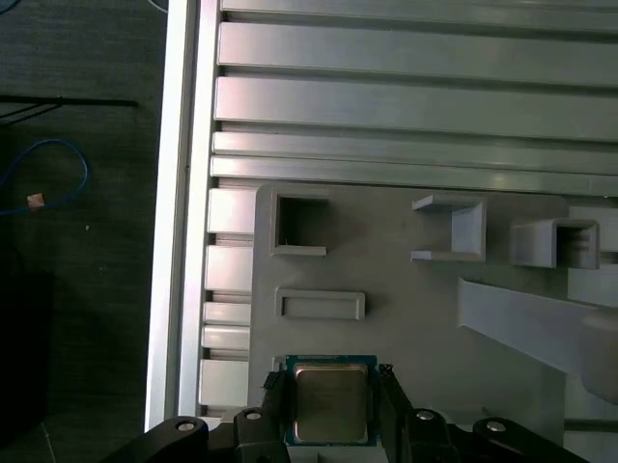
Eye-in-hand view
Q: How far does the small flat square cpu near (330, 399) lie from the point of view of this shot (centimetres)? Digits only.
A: 14.7
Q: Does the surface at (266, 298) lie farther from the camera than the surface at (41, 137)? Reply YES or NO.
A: NO
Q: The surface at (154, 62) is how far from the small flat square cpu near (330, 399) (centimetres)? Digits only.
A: 123.3
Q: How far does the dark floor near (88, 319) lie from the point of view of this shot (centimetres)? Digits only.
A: 109.4
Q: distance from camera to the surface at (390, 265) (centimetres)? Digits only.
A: 26.0
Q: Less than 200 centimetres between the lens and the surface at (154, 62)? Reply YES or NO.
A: YES
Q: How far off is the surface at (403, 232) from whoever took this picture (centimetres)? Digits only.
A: 26.1
